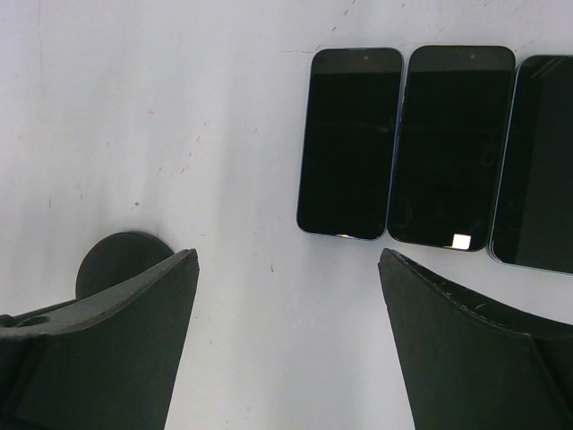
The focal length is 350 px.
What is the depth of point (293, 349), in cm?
28.9
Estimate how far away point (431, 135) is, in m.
0.26
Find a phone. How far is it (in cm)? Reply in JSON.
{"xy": [354, 82], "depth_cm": 27.1}
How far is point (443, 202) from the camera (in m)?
0.25
